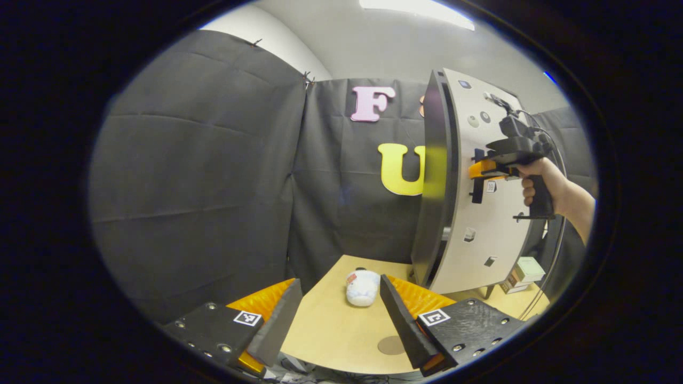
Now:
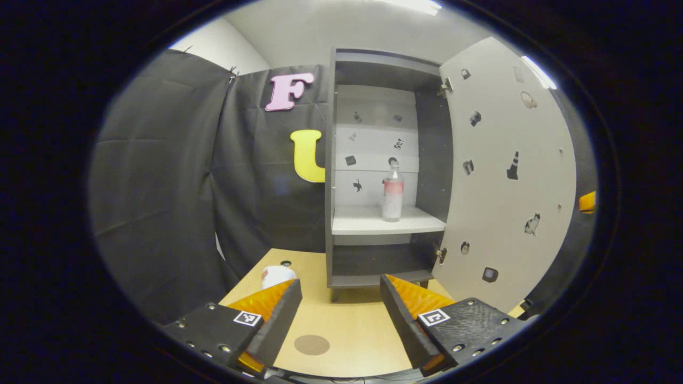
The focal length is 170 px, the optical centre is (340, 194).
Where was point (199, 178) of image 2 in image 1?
[280, 178]
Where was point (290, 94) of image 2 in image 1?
[374, 106]
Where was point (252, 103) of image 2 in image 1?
[336, 110]
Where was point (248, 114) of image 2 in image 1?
[333, 121]
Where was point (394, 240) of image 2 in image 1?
hidden
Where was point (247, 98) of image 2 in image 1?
[330, 105]
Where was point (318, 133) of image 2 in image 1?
[405, 148]
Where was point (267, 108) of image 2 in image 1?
[352, 117]
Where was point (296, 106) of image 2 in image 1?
[381, 119]
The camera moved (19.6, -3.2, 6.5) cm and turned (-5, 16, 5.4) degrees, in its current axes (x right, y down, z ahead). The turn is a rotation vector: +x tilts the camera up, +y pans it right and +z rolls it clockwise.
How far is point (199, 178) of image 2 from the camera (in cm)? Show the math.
Same point in image 1: (280, 178)
Lens distortion: too large to triangulate
Estimated depth ~ 70.9 cm
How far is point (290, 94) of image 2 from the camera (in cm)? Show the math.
Same point in image 1: (374, 106)
Lens distortion: too large to triangulate
Estimated depth ~ 83.6 cm
